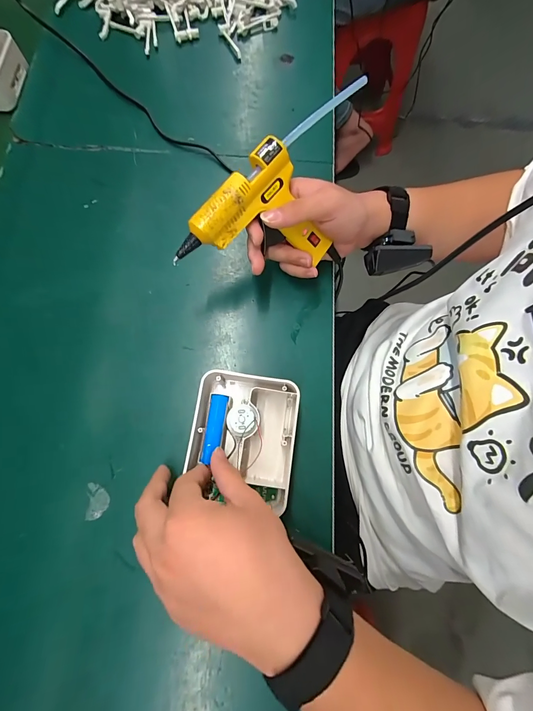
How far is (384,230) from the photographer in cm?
36.1

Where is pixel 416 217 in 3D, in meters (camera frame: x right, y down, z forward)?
(0.182, -0.168, 0.389)

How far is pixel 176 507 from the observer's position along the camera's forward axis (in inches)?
9.01

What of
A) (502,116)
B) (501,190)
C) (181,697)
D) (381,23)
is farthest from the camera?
(502,116)

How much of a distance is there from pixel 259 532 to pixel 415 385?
0.234 metres

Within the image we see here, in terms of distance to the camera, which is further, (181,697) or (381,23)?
(381,23)

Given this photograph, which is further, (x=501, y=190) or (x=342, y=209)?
(x=501, y=190)

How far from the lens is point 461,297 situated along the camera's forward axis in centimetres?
32.2

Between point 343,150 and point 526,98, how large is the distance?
1044 mm

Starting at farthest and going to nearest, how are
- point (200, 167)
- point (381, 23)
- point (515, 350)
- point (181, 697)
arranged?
point (381, 23)
point (200, 167)
point (181, 697)
point (515, 350)

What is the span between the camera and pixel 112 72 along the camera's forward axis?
0.455m

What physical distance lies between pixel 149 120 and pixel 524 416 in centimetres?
55.3

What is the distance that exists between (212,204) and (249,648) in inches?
13.30

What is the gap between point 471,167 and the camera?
1.548m

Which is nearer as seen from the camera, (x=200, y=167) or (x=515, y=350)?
(x=515, y=350)

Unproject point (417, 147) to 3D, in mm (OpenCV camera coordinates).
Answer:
(697, -961, 1478)

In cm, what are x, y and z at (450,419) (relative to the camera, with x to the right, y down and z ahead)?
(19.0, 6.6, 33.0)

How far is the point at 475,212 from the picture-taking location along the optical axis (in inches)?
14.85

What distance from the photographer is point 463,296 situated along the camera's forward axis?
12.64 inches

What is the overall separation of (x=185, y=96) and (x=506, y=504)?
60.2 cm

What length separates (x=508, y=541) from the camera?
23.8cm

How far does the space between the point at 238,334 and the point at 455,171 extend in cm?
176.3

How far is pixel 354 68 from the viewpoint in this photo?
1.250 metres
